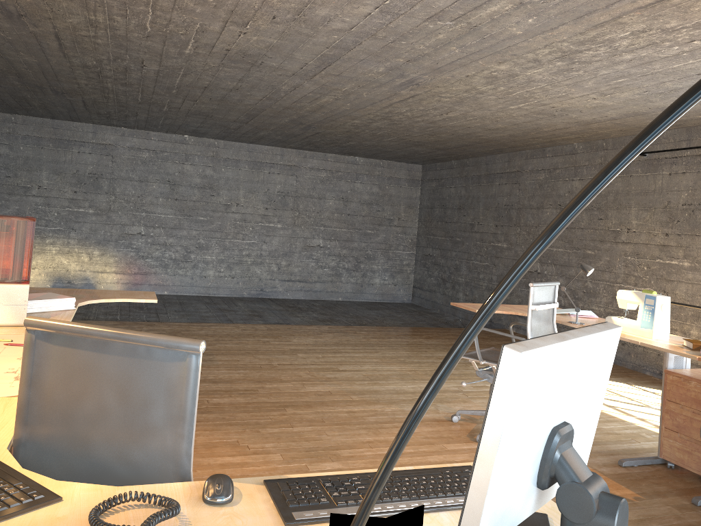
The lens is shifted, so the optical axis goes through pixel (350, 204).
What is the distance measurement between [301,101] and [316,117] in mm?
912

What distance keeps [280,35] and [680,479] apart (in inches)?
143

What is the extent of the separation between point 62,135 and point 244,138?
9.01 feet

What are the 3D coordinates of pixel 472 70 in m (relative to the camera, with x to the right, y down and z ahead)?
(0.92, -1.01, 4.58)

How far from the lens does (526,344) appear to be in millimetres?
879

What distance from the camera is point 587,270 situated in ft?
13.3

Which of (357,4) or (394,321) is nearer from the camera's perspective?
(357,4)

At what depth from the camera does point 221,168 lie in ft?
33.1

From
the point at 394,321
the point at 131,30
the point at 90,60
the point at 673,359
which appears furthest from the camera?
the point at 394,321

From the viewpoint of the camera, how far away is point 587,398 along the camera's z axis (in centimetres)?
111

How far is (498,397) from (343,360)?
500 cm

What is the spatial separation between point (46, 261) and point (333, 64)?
6.62 meters

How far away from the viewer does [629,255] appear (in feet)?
21.5

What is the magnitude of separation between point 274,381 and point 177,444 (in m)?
3.65

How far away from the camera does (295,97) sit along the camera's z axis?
610 cm

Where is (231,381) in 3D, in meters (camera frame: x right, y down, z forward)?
(-0.92, 1.37, 4.68)

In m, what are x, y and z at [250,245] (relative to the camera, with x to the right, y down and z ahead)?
(-1.69, 0.70, 10.25)

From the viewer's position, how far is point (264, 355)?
5.63 meters

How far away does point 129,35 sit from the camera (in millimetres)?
4374

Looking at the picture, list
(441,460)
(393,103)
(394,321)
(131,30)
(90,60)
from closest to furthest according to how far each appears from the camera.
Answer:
(441,460) < (131,30) < (90,60) < (393,103) < (394,321)

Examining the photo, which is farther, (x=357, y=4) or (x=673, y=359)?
(x=673, y=359)

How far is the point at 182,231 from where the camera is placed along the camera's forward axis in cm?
986

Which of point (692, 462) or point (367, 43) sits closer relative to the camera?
point (692, 462)
